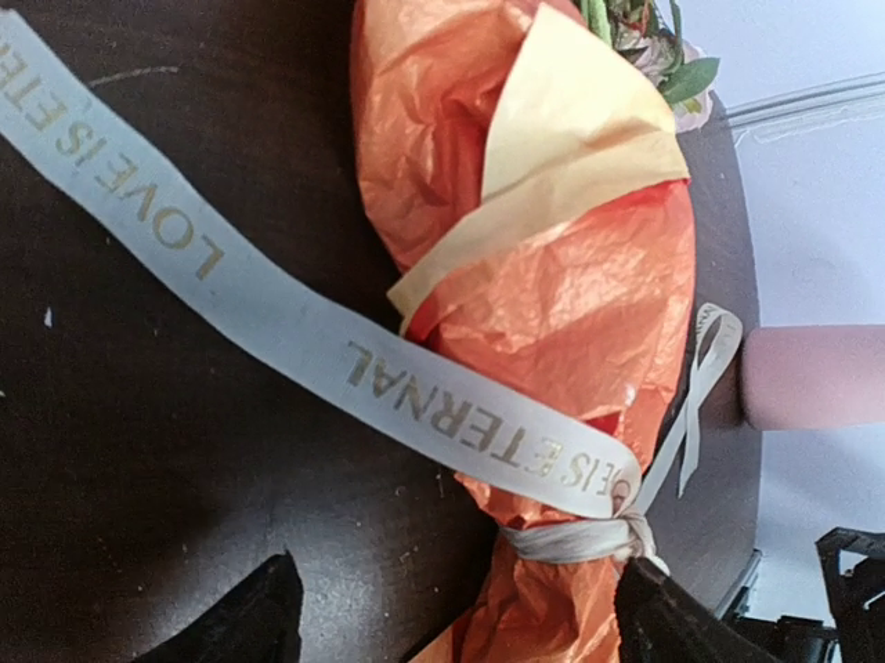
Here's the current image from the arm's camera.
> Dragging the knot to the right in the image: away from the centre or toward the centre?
away from the centre
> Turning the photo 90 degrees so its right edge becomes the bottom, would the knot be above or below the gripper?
below
